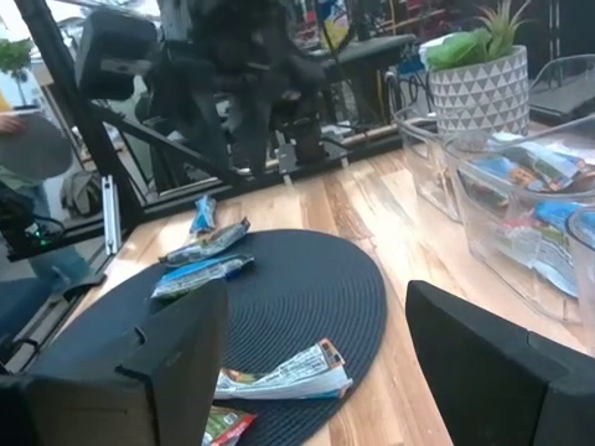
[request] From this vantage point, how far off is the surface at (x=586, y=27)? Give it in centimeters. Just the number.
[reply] 302.3
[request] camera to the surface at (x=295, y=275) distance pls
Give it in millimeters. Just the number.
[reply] 446
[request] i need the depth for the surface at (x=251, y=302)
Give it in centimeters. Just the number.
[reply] 42.1
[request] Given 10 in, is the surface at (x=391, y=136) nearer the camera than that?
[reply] No.
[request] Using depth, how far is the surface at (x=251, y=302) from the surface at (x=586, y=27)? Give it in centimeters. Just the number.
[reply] 370.4
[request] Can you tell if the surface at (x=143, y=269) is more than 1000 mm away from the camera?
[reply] No.
